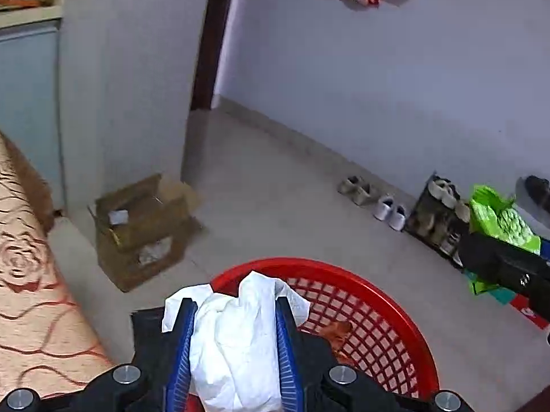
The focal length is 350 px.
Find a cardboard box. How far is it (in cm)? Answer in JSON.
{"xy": [136, 250], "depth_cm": 98.6}
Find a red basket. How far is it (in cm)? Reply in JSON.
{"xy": [389, 348], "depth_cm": 27.8}
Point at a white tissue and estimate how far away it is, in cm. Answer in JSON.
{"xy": [234, 340], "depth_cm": 10.2}
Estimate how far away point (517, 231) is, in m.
0.14
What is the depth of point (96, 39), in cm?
72.3
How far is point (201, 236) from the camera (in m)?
1.32
